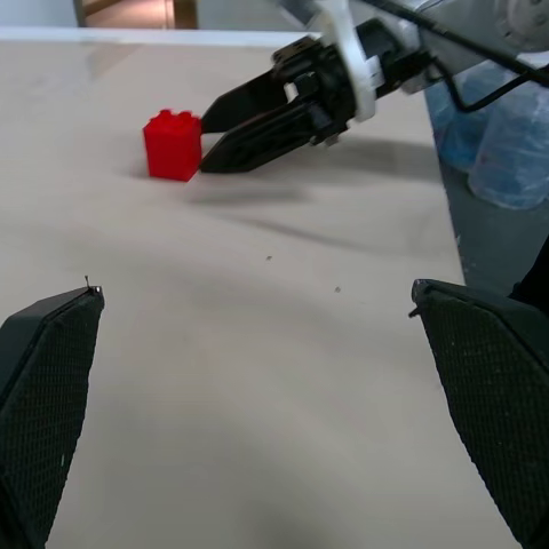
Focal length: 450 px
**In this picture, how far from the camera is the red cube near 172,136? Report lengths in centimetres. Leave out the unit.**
29.5

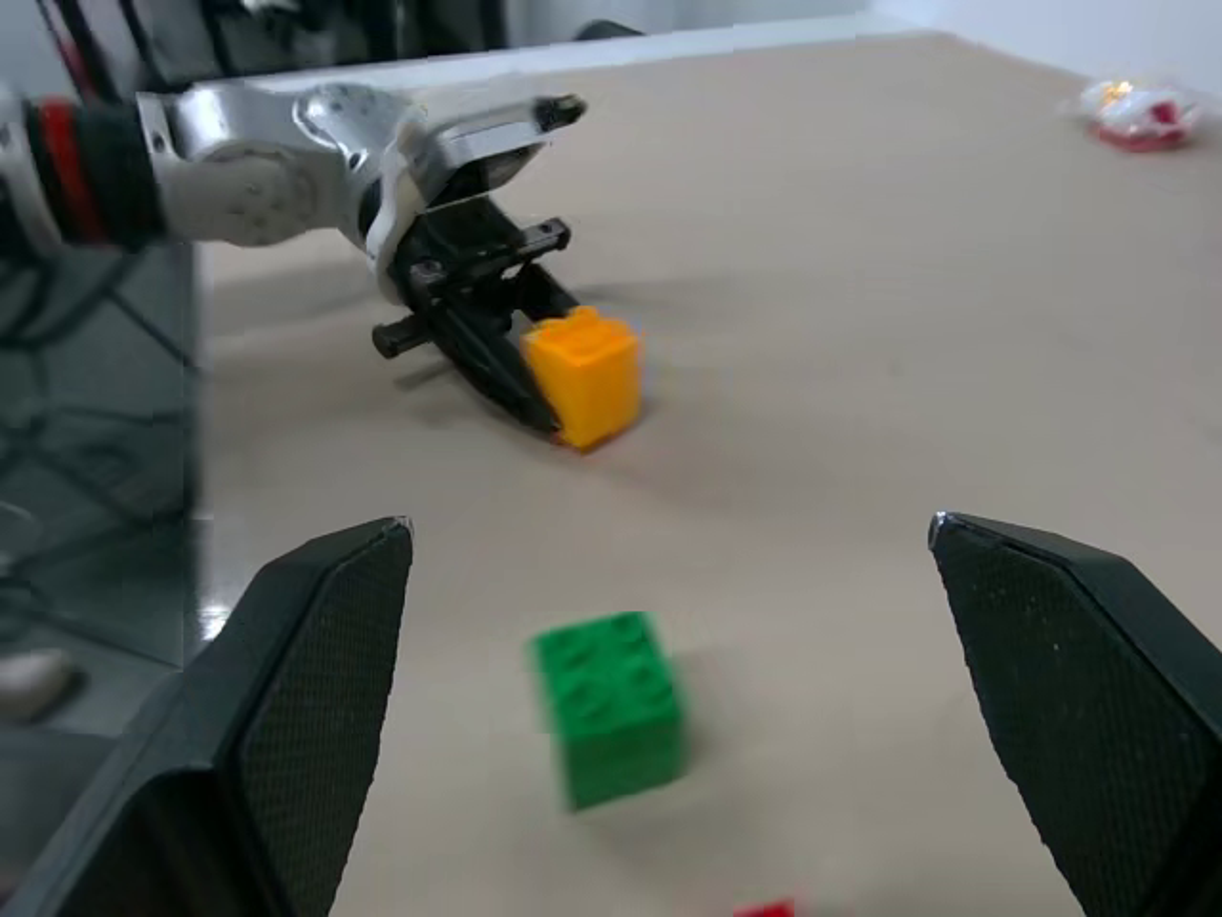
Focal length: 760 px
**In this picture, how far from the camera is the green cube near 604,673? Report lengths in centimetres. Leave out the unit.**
17.9

